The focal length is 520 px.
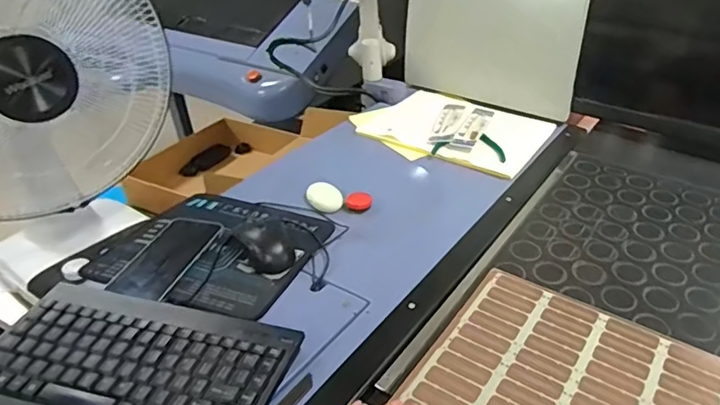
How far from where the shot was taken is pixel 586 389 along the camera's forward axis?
0.491 meters

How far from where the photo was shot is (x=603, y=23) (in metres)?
0.953

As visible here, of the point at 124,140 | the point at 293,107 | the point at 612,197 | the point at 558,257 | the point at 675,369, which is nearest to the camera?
the point at 675,369

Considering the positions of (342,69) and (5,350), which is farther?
(342,69)

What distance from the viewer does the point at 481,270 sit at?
655 millimetres

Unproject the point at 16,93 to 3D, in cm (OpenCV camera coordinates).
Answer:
(-51.3, -16.2, 88.8)

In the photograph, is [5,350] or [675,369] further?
[5,350]

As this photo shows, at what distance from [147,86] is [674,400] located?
0.982m

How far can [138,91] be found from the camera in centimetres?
102.6

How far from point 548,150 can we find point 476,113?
6.83 inches

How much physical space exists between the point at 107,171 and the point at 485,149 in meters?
0.706

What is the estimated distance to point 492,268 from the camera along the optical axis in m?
0.655

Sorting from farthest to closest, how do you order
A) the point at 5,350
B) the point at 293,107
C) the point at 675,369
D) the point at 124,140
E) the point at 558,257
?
1. the point at 293,107
2. the point at 124,140
3. the point at 558,257
4. the point at 5,350
5. the point at 675,369

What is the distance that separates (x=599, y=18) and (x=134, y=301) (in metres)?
0.902

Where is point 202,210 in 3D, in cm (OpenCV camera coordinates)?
(-22.5, 1.5, 80.8)

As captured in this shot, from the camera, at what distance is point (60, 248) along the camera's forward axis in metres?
1.164

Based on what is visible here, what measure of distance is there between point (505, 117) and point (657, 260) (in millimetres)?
475

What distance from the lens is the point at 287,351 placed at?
530 mm

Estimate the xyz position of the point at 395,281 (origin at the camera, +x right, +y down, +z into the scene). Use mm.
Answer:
(47, 99, 650)

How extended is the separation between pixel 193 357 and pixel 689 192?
77.2 centimetres

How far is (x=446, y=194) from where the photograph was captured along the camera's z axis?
0.828 m

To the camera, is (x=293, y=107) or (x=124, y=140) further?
(x=293, y=107)

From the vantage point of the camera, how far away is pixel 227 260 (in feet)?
2.283
